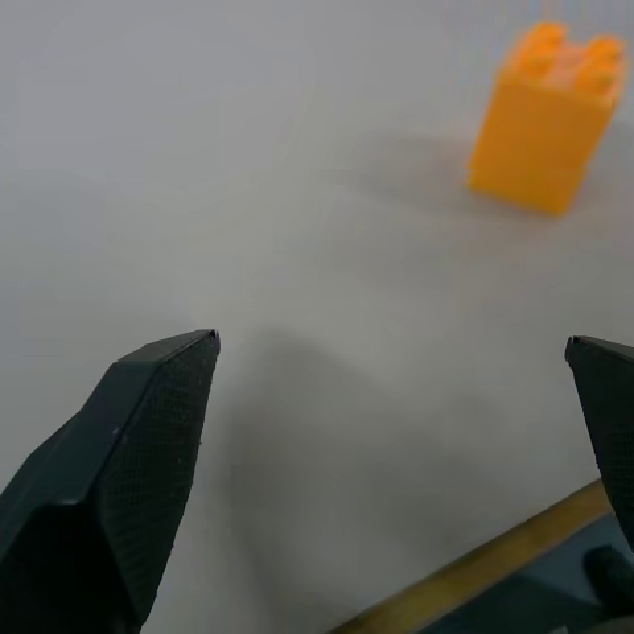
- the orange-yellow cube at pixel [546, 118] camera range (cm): 14.2
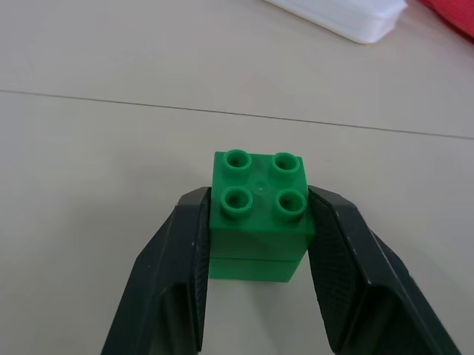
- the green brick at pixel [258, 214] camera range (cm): 8.6
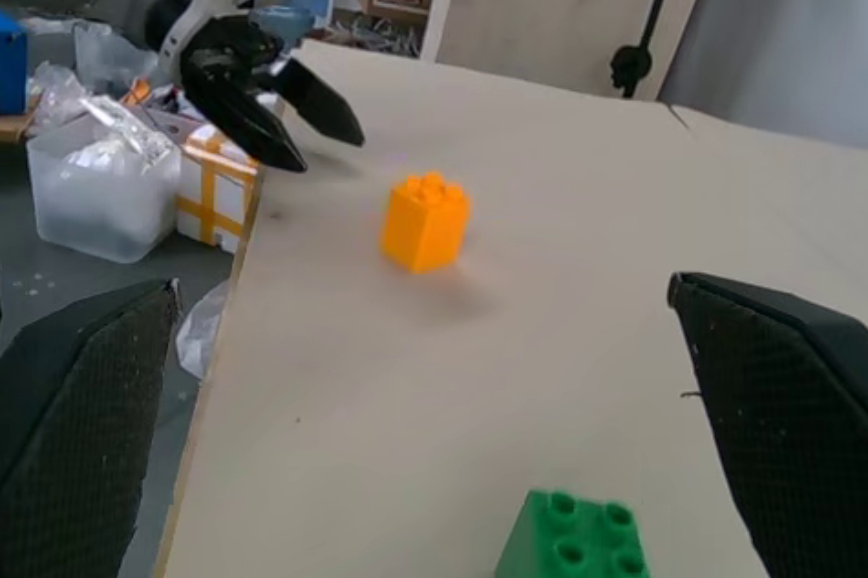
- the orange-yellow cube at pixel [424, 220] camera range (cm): 35.7
